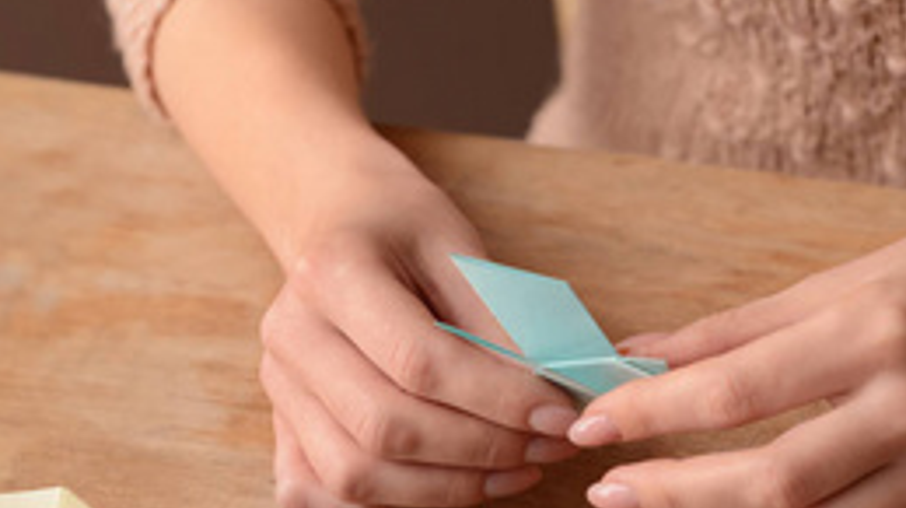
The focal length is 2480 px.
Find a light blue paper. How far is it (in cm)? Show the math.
Location: (550, 331)
Endpoints: (453, 261), (631, 380)
Apparent size = sqrt((631 - 453)**2 + (380 - 261)**2) = 214 px
Physical size ~ 5.9 cm
Depth = focal length * physical size / apparent size = 2480 * 5.9 / 214 = 68.4 cm
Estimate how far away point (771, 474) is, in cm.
65.4
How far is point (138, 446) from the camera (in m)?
0.732
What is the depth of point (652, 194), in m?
0.814
